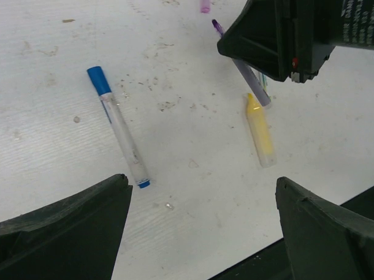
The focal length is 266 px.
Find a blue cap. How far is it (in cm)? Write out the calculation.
Pixel: (97, 79)
Edges: (93, 66), (104, 93)
Apparent size = √((104 − 93)² + (93 − 66)²) = 29 px
Real size ≈ 3.1 cm
Distance from the camera = focal length × real size / apparent size = 266 × 3.1 / 29 = 28.4 cm
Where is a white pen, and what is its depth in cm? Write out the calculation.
Pixel: (124, 138)
Edges: (93, 67), (145, 186)
Apparent size = √((145 − 93)² + (186 − 67)²) = 130 px
Real size ≈ 14.3 cm
Distance from the camera = focal length × real size / apparent size = 266 × 14.3 / 130 = 29.3 cm
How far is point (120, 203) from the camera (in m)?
0.13
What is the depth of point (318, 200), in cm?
10.4
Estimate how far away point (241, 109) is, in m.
0.36
